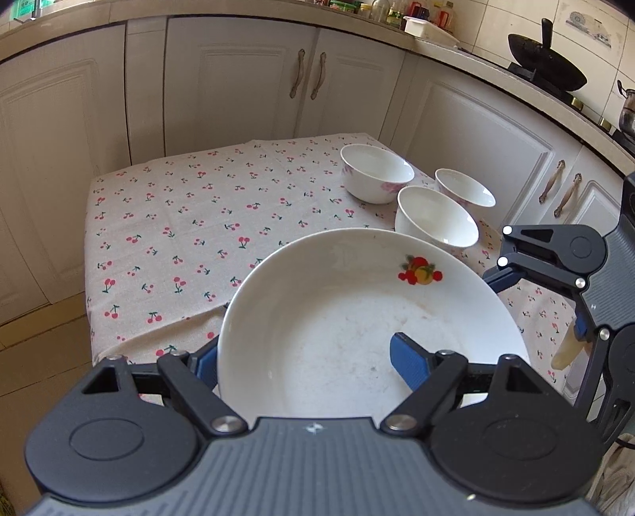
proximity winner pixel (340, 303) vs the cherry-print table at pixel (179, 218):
Pixel (340, 303)
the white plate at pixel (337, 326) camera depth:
0.170 m
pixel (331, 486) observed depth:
0.038 m
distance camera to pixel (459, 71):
0.661 m
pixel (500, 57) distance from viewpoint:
0.853 m
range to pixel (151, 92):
0.476 m
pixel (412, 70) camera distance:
0.791 m
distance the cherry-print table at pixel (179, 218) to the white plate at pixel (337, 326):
0.241 m
